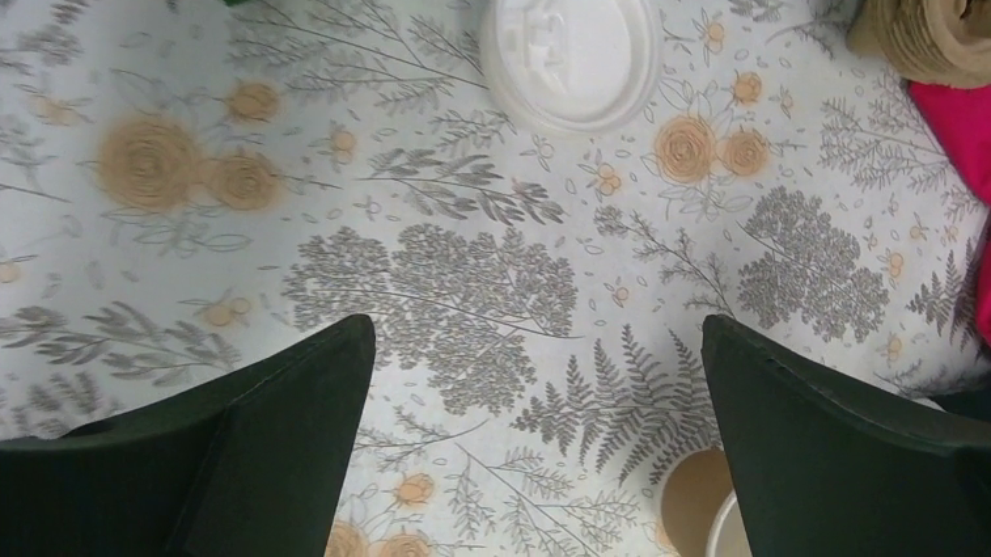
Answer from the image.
distance camera to the lid	27.1 cm.
the lid L/R	Right.
the cup depth	30.4 cm.
